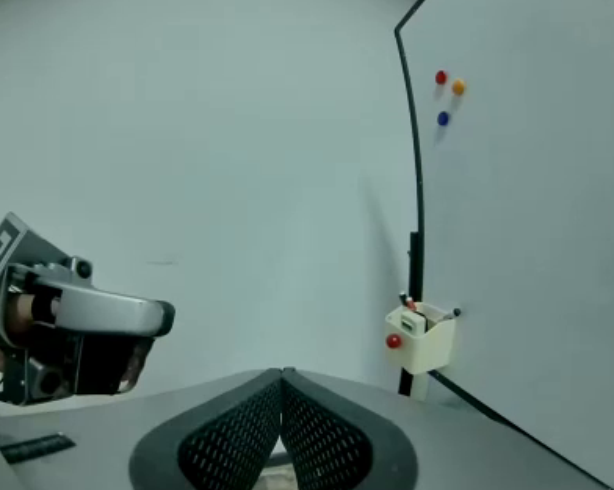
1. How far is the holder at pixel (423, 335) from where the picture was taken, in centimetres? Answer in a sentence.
The distance from the camera to the holder at pixel (423, 335) is 40.6 centimetres.
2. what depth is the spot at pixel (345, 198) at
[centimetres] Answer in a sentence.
The spot at pixel (345, 198) has a depth from the camera of 98.2 centimetres.
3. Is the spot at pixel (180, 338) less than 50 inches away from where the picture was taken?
yes
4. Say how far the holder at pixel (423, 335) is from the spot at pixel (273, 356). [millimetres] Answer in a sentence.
The holder at pixel (423, 335) and the spot at pixel (273, 356) sit about 680 millimetres from each other.
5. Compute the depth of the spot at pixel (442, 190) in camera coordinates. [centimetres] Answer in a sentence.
From the lens, the spot at pixel (442, 190) is about 46.1 centimetres away.
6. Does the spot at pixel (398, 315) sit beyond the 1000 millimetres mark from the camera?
no
